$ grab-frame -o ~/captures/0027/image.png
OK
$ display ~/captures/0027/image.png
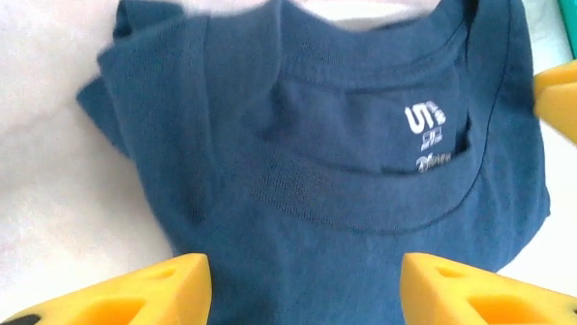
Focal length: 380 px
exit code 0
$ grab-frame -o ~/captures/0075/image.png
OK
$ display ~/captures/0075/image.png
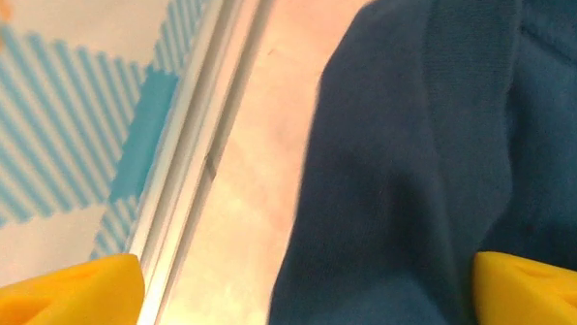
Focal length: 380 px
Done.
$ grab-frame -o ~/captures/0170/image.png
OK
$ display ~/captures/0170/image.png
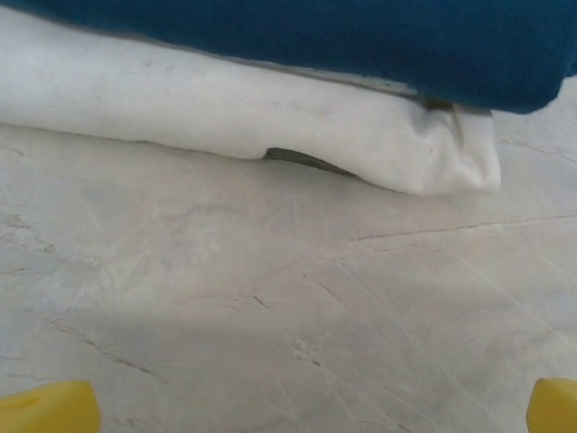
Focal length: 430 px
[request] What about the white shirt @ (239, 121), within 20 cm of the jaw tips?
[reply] yes
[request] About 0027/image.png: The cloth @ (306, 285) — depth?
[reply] In camera coordinates, the cloth @ (306, 285) has a depth of 12.5 cm.
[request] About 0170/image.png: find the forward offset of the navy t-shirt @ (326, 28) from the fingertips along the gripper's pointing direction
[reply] Along the gripper's pointing direction, the navy t-shirt @ (326, 28) lies ahead of the fingertips by 7.8 cm.
